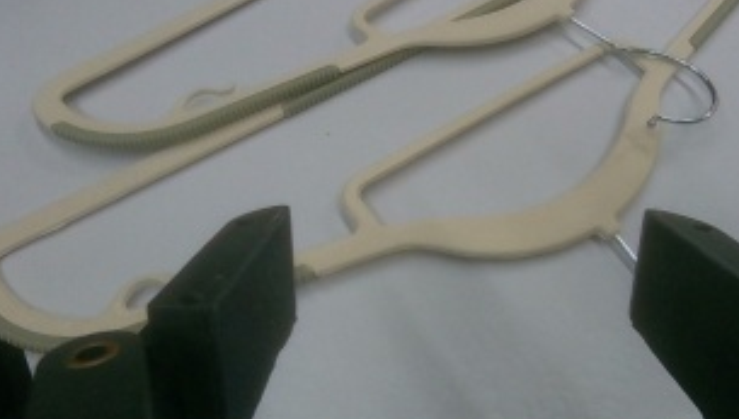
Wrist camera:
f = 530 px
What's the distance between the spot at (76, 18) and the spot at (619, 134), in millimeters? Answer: 265 millimeters
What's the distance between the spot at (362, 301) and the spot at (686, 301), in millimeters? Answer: 123 millimeters
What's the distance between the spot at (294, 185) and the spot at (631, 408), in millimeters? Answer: 147 millimeters
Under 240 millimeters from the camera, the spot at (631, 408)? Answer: Yes
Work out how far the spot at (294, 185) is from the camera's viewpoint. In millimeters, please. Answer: 216 millimeters
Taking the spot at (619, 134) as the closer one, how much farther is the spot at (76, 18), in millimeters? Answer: 58 millimeters
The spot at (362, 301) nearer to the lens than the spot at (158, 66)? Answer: Yes
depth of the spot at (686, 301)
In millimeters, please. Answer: 82 millimeters
